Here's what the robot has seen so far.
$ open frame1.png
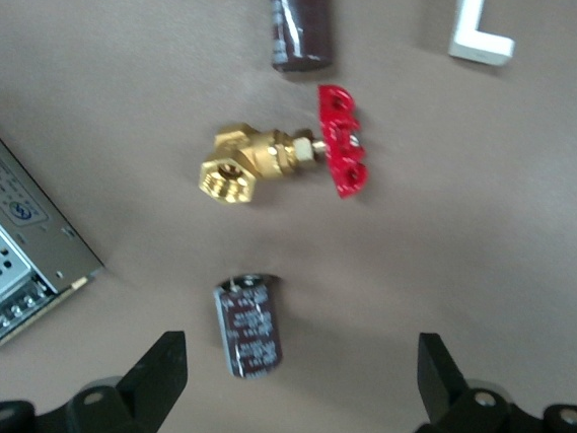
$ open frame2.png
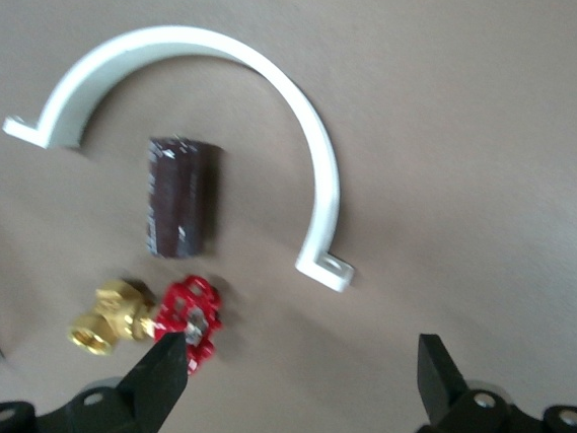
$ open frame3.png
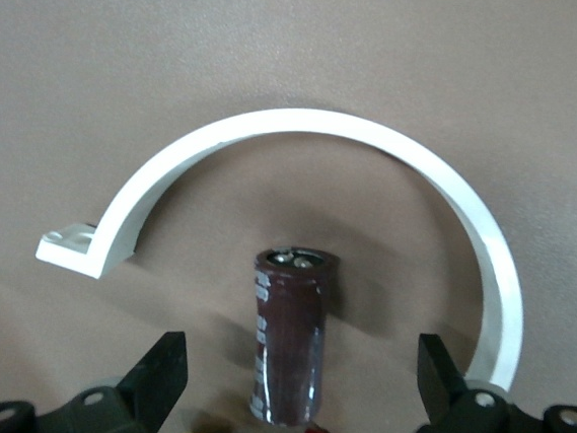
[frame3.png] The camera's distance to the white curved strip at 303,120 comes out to 130 millimetres.
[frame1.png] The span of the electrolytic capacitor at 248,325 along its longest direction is 52 millimetres.
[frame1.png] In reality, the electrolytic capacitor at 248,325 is 29 millimetres wide.
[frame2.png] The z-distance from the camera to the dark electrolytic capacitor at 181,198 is 202 millimetres.
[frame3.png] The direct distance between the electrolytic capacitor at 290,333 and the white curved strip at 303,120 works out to 75 millimetres.
